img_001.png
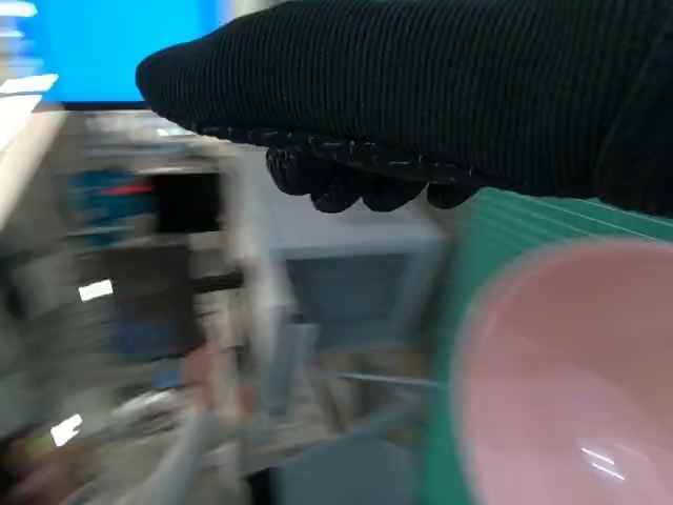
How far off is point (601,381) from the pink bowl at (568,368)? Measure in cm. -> Close to 1.2 cm.
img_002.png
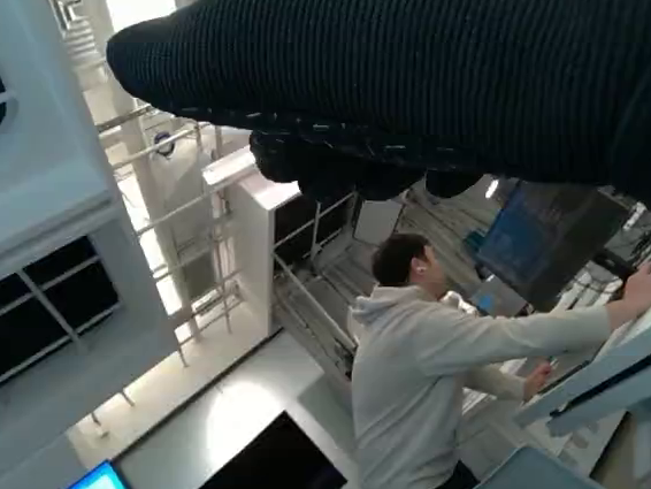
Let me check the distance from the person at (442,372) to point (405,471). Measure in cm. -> Estimated: 29.3 cm.
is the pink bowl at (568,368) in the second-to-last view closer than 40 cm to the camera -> yes
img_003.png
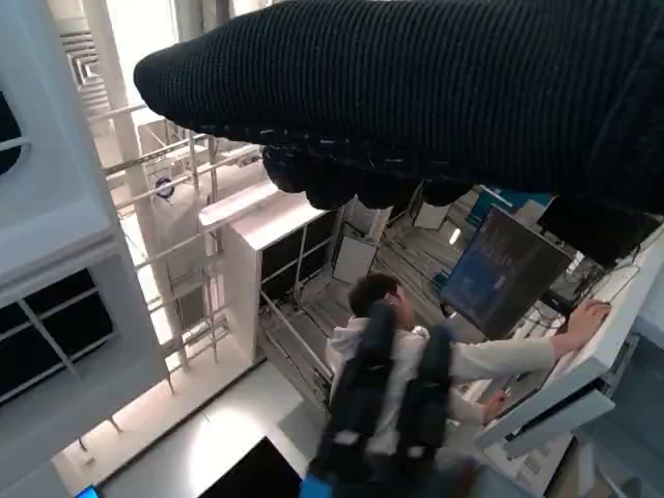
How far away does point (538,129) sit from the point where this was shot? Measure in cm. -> It's roughly 5.7 cm from the lens.
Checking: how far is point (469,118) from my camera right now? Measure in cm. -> 6.1 cm from the camera.
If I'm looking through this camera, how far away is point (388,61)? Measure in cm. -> Approximately 6.3 cm.
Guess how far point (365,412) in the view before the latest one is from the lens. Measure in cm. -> Maybe 116.9 cm.
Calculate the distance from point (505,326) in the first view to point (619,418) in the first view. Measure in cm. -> Approximately 5.2 cm.
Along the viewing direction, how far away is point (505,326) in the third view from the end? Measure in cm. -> It's 18.0 cm away.
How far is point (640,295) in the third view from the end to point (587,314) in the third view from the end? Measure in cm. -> It comes to 2.1 cm.
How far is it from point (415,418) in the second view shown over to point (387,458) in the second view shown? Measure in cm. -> It comes to 13.6 cm.
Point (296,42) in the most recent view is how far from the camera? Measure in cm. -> Close to 6.9 cm.
